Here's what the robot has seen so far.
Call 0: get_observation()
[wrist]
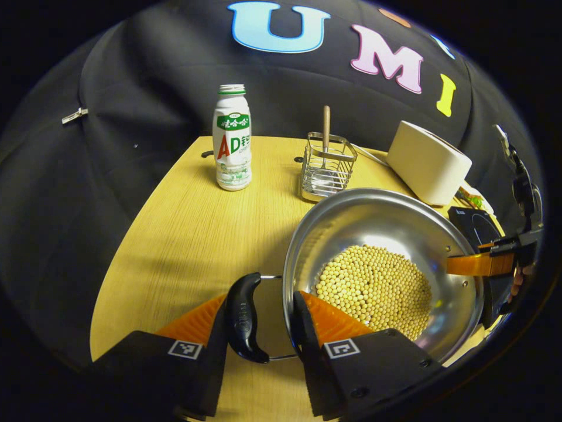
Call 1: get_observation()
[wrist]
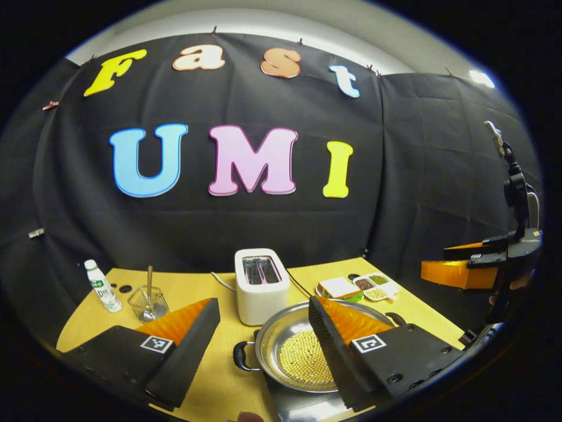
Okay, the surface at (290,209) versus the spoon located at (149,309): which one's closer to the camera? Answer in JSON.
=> {"answer": "spoon located at (149,309)"}
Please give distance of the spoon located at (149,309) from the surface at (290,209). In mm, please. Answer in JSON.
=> {"answer_mm": 683}
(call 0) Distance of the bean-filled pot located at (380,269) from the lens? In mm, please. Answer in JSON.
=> {"answer_mm": 205}
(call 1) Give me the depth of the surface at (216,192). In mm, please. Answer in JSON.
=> {"answer_mm": 696}
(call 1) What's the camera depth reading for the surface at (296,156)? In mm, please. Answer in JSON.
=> {"answer_mm": 772}
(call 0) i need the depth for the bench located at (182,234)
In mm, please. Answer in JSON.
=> {"answer_mm": 220}
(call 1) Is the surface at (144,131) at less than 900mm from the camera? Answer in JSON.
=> {"answer": true}
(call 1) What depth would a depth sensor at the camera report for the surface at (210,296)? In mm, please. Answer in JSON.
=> {"answer_mm": 515}
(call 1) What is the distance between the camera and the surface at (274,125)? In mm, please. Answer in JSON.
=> {"answer_mm": 706}
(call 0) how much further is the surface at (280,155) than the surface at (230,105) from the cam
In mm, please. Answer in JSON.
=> {"answer_mm": 224}
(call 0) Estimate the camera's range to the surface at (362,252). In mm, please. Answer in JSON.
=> {"answer_mm": 222}
